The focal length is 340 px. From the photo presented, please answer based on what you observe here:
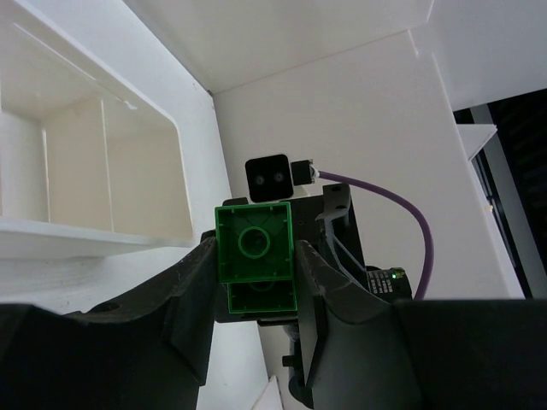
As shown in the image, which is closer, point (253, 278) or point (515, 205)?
point (253, 278)

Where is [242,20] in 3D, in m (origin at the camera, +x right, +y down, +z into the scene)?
(-0.064, -0.370, 0.646)

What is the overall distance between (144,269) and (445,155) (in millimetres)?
674

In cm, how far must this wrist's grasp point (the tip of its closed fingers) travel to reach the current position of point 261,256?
1.0

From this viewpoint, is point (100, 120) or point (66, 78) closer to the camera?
point (66, 78)

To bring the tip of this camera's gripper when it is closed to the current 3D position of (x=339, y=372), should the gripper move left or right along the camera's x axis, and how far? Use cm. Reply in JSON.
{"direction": "right", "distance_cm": 1.8}

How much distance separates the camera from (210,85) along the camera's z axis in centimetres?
83.5

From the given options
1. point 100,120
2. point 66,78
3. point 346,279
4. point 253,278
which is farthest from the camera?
point 100,120

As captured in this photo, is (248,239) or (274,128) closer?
(248,239)

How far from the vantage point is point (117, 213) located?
1.158 ft

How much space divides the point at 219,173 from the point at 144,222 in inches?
16.21

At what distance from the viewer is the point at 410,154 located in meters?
0.76

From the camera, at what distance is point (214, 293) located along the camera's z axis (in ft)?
0.42

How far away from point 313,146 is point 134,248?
59.5 centimetres

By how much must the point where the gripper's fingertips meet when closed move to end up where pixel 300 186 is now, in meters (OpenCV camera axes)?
(0.029, -0.038, 0.161)

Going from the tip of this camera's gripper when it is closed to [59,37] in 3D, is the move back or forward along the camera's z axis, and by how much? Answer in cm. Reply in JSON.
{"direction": "forward", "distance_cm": 7.0}

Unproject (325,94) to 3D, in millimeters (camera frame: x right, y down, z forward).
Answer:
(122, -283, 816)

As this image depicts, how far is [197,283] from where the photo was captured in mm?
99

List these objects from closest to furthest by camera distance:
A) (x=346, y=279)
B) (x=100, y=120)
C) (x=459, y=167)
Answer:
(x=346, y=279) → (x=100, y=120) → (x=459, y=167)

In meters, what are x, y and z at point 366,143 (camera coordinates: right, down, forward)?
(0.213, -0.157, 0.784)

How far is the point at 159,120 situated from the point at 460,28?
0.84 m

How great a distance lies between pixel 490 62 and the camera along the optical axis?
1004 mm

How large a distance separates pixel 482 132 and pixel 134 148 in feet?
4.88

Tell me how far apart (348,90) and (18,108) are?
692 millimetres

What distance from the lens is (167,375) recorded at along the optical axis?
73 millimetres

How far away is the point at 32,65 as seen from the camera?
23.4 centimetres

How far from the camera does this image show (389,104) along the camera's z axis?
2.569 feet
